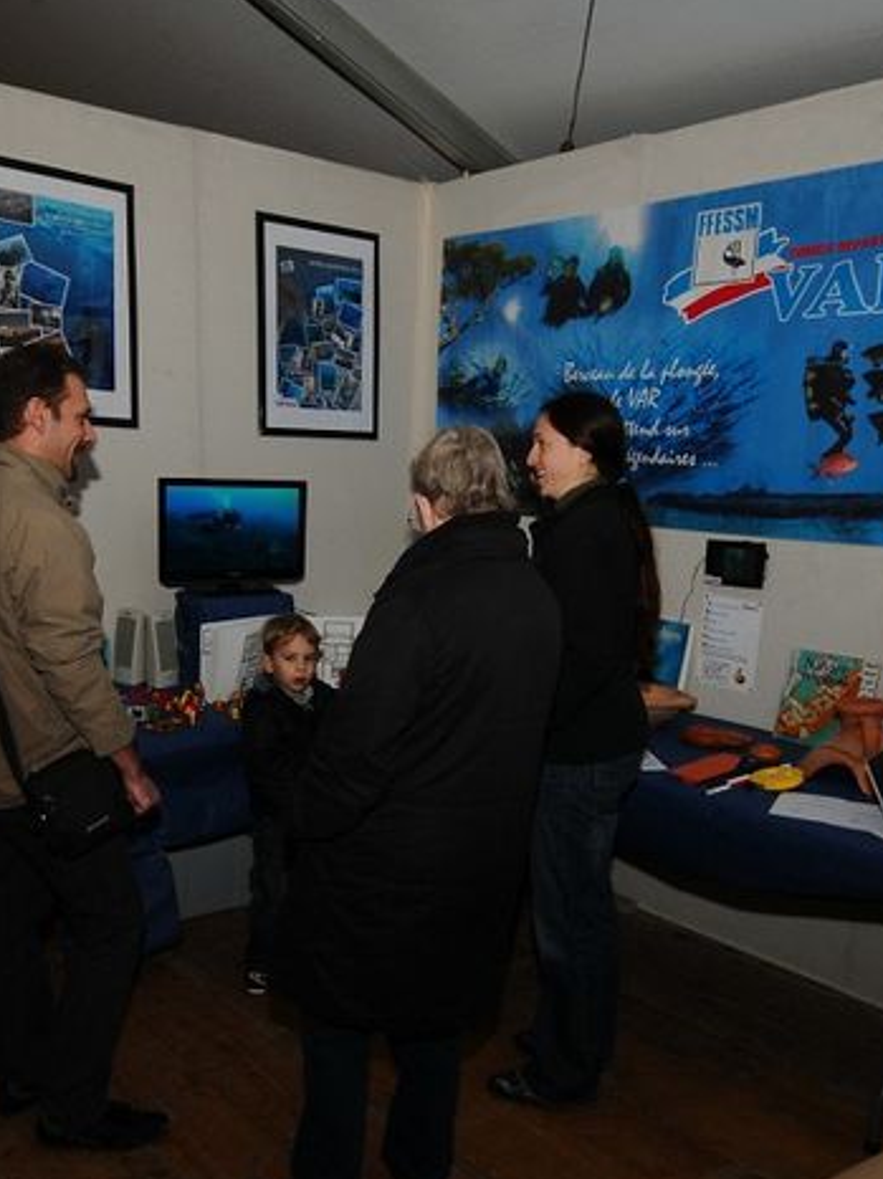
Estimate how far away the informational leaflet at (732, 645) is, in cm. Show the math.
Edges: (733, 588), (723, 689)
Physical size ≈ 35.9 cm
Size in the image = √((733 − 723)² + (689 − 588)²) = 101 px
Focal length ≈ 1040 px
Distance = focal length × physical size / size in the image = 1040 × 35.9 / 101 = 369.7 cm
